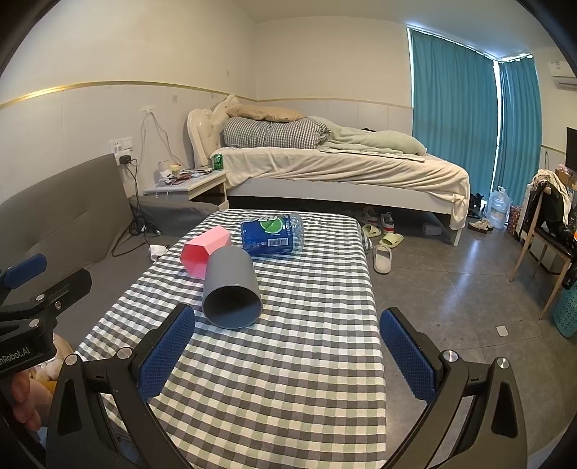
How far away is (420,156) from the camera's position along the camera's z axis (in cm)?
158.9

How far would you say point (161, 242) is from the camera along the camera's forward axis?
893mm

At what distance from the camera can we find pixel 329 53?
211.8cm

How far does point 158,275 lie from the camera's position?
35.3 centimetres

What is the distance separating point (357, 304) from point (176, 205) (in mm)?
922

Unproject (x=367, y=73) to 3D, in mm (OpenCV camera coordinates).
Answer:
(1034, -2207, 2160)

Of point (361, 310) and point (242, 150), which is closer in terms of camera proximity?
point (361, 310)

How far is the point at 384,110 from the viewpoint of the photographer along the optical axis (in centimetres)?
233.4

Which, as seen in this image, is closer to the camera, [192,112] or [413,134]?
[192,112]

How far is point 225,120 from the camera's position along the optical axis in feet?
5.807

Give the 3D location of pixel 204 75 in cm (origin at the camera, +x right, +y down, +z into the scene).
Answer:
(-75.5, -149.9, 147.3)

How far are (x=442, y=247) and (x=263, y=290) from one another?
1.656 metres

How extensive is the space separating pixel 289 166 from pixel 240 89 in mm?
1535

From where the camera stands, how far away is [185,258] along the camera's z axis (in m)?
0.341

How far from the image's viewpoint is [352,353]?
22.4 cm

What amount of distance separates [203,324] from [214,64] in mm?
2313

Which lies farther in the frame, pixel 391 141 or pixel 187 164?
pixel 391 141

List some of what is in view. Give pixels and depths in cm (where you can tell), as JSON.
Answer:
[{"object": "checked-cloth desk", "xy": [288, 378], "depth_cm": 19.9}, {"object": "pink faceted plastic cup", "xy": [205, 248], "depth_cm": 32.8}, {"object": "smooth grey cylindrical plastic cup", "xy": [230, 288]}, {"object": "blue-labelled clear plastic bottle", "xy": [272, 235]}]
